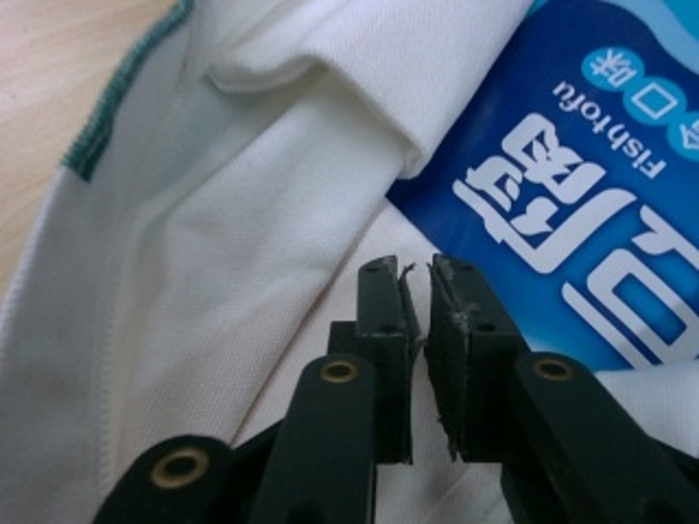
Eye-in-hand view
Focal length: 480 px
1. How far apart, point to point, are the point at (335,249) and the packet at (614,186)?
Roughly 78 mm.
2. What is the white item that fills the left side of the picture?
A piece of white cloth
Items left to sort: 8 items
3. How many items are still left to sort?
8 items
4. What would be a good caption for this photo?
A black gripper reaches over white cloth beside a blue fish tofu packet.
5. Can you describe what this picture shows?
A black gripper is positioned over folded white fabric with a blue printed food packet lying on it, and a light wood-toned surface shows in the corner.
